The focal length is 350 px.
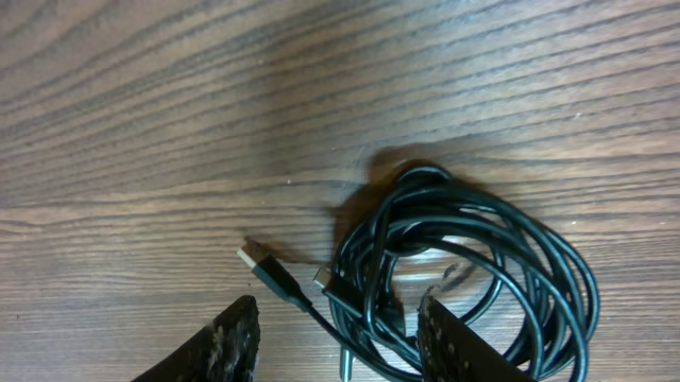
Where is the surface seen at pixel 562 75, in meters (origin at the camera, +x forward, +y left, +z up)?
(0.144, -0.094, 0.049)

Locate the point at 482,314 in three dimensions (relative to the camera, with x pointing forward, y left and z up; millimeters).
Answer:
(200, -83, -72)

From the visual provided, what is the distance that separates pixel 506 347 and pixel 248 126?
8.05 inches

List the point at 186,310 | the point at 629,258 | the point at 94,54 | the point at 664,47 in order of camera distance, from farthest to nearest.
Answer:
the point at 186,310, the point at 629,258, the point at 94,54, the point at 664,47

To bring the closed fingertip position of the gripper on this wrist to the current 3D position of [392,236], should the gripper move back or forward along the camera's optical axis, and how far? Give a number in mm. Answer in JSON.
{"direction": "forward", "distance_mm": 73}

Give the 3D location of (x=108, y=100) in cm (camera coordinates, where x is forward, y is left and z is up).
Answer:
(16.6, 11.3, 4.5)

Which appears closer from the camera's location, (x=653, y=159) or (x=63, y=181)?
(x=653, y=159)

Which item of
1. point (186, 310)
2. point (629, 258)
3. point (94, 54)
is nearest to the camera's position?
point (94, 54)

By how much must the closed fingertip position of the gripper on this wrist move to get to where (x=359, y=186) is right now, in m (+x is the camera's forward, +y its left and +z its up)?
(0.080, -0.011, 0.037)

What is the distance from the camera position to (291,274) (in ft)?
0.672

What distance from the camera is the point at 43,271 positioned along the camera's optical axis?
0.222 m

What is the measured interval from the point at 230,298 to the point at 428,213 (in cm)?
13.8

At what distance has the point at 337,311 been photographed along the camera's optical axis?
18.6cm

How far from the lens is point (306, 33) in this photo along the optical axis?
14.6 cm

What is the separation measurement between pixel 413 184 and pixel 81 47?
0.545 ft

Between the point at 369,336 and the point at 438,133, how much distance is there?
0.384 ft

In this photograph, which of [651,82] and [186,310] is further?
[186,310]

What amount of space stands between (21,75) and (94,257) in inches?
4.25

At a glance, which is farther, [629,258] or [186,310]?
[186,310]

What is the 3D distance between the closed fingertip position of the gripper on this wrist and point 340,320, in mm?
100

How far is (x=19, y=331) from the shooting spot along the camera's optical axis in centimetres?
25.2

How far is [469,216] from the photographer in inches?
6.19

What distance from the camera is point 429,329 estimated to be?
8.1 cm

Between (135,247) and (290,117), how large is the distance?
12.9 cm

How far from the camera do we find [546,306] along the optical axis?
0.566 ft

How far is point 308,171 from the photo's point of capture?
174mm

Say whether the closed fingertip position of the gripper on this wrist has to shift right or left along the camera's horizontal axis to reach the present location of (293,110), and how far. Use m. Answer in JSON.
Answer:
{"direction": "left", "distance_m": 0.021}
